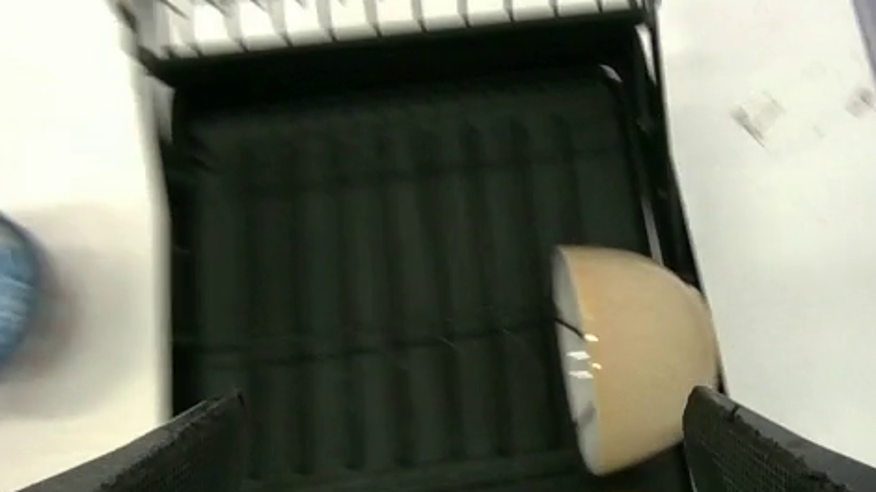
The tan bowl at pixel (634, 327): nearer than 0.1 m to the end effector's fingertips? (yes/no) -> no
